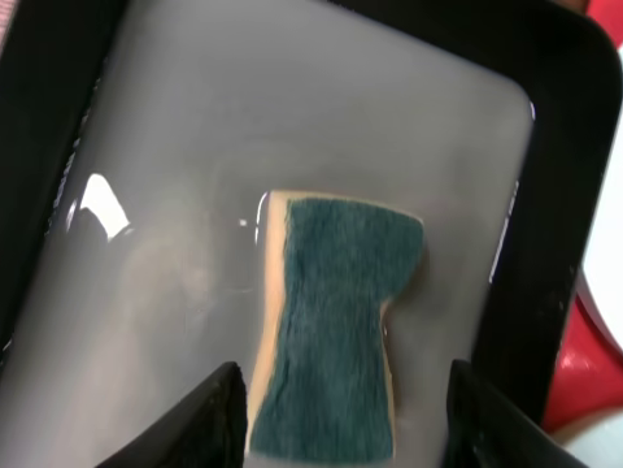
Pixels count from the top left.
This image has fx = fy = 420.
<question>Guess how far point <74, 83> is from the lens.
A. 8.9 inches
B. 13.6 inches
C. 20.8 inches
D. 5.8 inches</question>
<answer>D</answer>
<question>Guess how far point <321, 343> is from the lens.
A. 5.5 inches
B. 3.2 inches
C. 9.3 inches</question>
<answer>A</answer>
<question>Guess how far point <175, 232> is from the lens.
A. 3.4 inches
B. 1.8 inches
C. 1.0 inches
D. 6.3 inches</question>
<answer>D</answer>
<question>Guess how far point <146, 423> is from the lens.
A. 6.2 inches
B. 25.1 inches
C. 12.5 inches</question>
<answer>A</answer>
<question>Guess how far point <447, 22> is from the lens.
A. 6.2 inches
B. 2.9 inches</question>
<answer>A</answer>
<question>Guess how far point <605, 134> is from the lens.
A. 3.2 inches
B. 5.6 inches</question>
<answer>B</answer>
